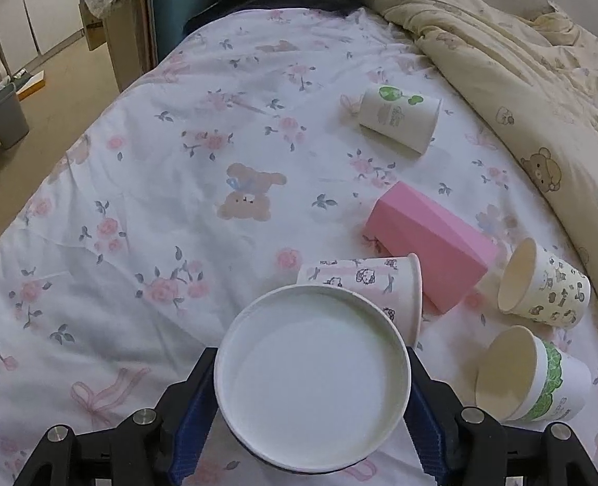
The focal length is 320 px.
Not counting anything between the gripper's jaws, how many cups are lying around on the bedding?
There are four cups lying on the bedding.
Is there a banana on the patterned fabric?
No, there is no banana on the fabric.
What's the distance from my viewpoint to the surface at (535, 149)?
12.0 inches.
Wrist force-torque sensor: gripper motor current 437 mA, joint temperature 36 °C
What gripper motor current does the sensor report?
The gripper motor current is 437 mA.
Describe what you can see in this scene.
A black gripper holds a white object with a round face above pale bedding printed with pink flowers and bears. Several patterned paper cups and a pink box lie on the fabric. A cream cover with a bear print is bunched up on the right, and part of a brown floor shows at the upper left.
